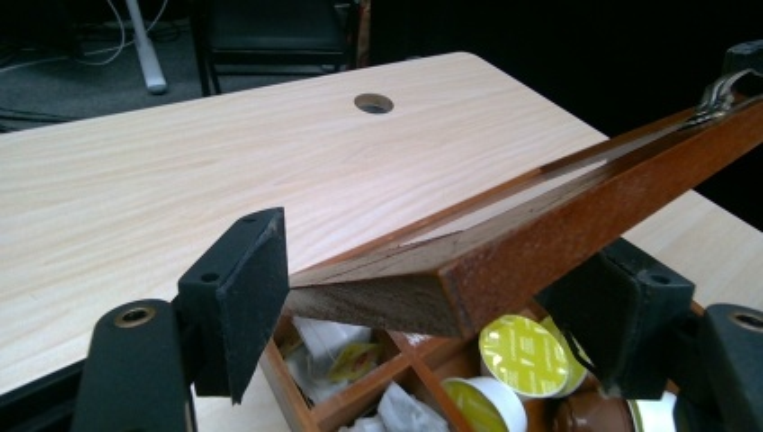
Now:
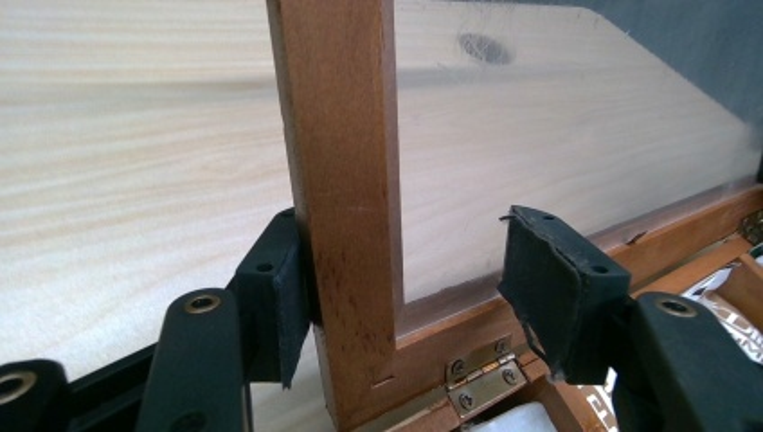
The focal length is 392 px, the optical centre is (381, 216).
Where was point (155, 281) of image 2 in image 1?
[161, 280]
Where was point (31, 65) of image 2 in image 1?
[74, 175]
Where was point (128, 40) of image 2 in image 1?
[127, 148]
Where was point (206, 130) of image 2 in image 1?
[181, 195]
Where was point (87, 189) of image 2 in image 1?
[117, 239]
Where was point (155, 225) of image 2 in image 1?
[158, 252]
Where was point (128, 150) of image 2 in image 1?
[137, 214]
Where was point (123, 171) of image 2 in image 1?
[136, 226]
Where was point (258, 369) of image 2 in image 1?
on the gripper
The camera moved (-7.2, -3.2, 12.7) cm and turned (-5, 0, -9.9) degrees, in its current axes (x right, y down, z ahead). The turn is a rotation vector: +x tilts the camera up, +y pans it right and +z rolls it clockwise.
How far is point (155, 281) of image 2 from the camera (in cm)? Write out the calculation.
Match in image 1: (161, 280)
Lens distortion: small
Without the rotation = (161, 280) rotated by (5, 0, 9.9) degrees = (158, 207)
Shift in y = 207 - 281 = -74 px
Pixels from centre = 207 - 216 = -9 px
Depth = (focal length * move down - pixels from centre * move ahead) / shift = (392 * (-3.2) - (-9) * 12.7) / (-74) = (-1254.4 - (-114.3)) / (-74) = -1140.1 / (-74) = 15.4 cm
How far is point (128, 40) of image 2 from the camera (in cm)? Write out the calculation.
Match in image 1: (127, 148)
Lens distortion: small
Without the rotation = (127, 148) rotated by (5, 0, 9.9) degrees = (140, 68)
Shift in y = 68 - 40 = 28 px
Pixels from centre = 68 - 216 = -148 px
Depth = (focal length * move down - pixels from centre * move ahead) / shift = (392 * (-3.2) - (-148) * 12.7) / 28 = (-1254.4 - (-1879.6)) / 28 = 625.2 / 28 = 22.3 cm
